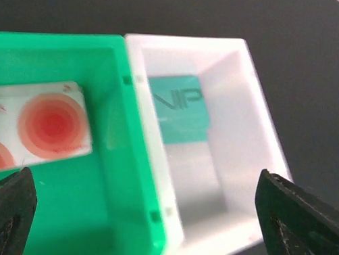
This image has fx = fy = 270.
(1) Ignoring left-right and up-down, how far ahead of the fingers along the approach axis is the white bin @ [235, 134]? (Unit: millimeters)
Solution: 141 mm.
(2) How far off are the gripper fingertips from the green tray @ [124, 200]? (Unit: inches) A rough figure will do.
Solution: 4 in.
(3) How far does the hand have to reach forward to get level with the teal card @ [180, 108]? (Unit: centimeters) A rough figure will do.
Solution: 16 cm.
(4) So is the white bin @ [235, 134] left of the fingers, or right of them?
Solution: Right.
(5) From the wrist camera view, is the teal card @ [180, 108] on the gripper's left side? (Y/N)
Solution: N.
